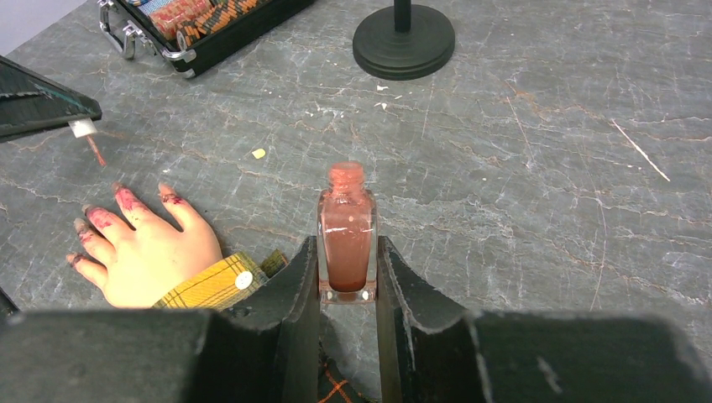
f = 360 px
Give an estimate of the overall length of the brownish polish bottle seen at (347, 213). I make the brownish polish bottle seen at (347, 213) about 4.8 centimetres.
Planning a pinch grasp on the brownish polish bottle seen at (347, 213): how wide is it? 1.9 centimetres or so.
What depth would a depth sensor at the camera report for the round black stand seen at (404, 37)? The camera is 37.7 centimetres from the round black stand seen at (404, 37).
